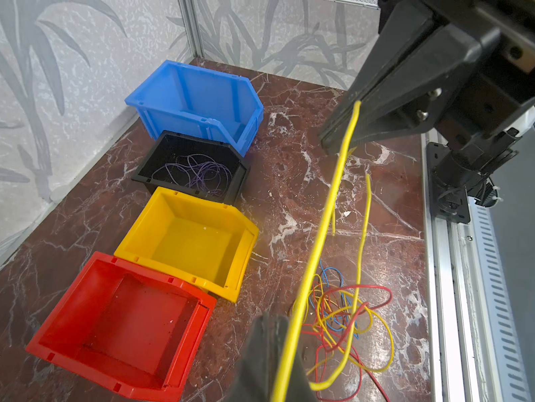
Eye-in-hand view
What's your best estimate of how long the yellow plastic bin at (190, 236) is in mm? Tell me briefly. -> Around 183 millimeters, longest side.
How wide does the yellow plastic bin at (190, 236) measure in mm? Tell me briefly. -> Around 118 millimeters, I'd say.
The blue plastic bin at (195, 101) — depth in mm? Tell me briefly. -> Its depth is about 576 millimeters.
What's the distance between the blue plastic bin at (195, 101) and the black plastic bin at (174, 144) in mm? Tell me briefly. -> Straight line: 168 millimeters.
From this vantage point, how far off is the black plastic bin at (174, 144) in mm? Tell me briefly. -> 468 millimeters.
